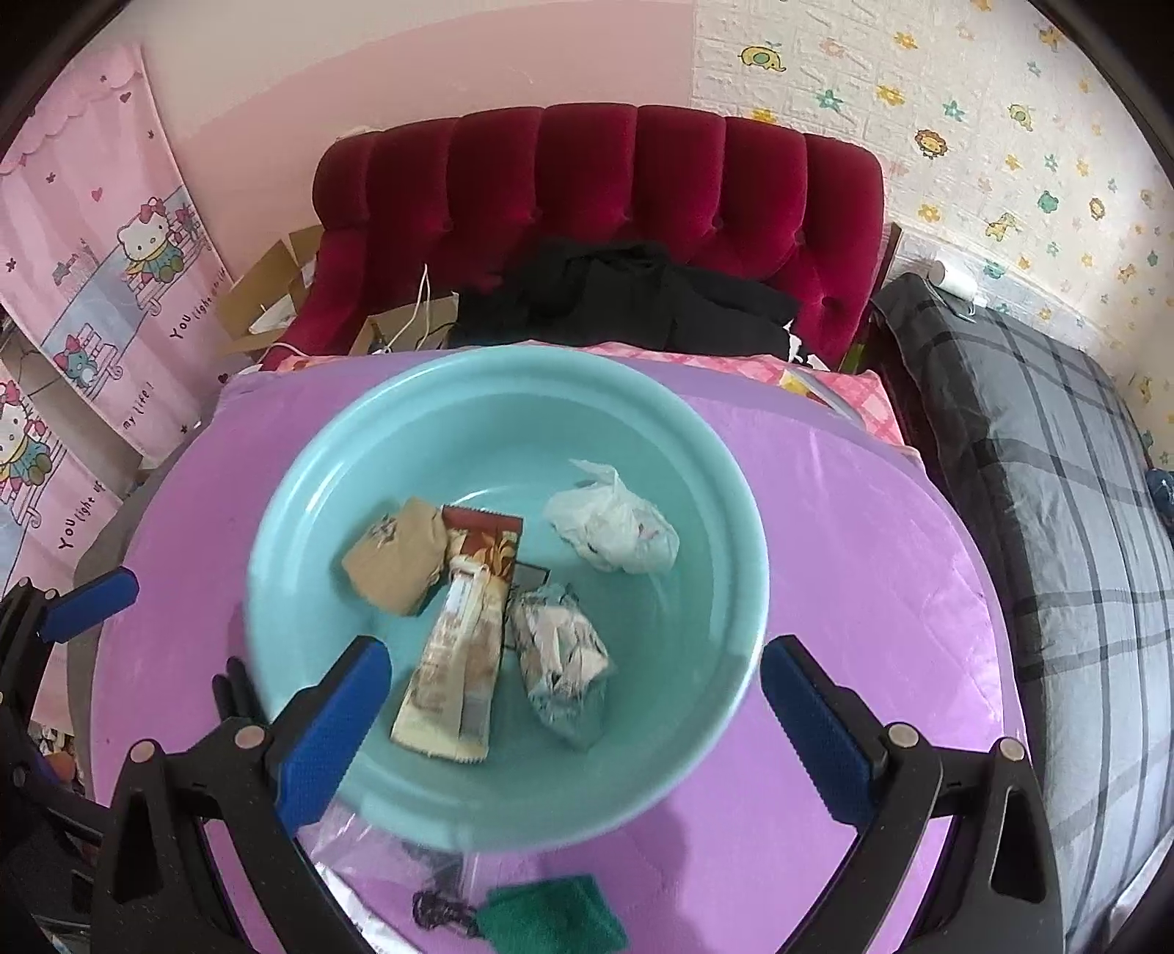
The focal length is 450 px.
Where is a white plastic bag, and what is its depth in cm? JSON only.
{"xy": [613, 528], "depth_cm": 25.3}
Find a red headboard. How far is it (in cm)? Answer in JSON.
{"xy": [780, 207], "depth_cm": 66.8}
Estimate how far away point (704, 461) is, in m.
0.226
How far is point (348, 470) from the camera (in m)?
0.257
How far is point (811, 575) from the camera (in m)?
0.277
